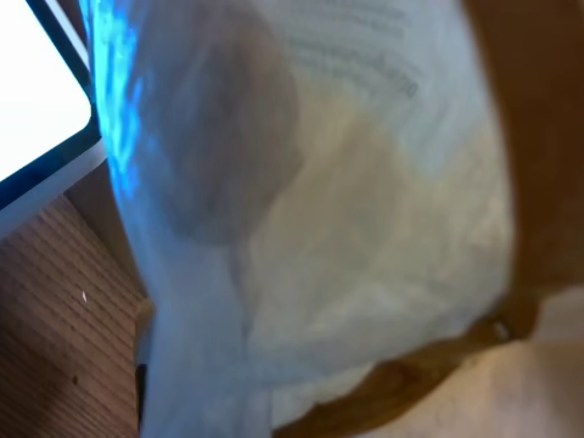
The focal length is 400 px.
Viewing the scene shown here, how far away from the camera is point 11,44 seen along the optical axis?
114mm

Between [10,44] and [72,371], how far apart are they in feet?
0.510

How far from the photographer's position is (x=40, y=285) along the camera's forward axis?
0.189 metres

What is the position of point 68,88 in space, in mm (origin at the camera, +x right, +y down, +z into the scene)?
(-76, -45, 129)

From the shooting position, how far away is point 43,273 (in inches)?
7.56

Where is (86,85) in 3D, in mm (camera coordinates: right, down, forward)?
(-73, -48, 135)

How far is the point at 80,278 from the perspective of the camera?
0.213m

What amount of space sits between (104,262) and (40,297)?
1.94 inches

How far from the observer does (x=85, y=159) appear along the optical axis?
13.5cm

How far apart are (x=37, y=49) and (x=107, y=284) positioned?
148 mm

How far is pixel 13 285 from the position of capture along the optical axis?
0.577ft

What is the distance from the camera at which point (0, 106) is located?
0.358 feet

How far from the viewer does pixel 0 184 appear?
0.107 m

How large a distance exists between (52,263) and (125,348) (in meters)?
0.068

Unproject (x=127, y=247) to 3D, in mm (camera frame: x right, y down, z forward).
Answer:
(-110, 19, 254)

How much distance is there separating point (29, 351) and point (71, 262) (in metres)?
0.052

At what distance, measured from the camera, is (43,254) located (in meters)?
0.195

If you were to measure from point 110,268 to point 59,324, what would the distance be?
50 mm
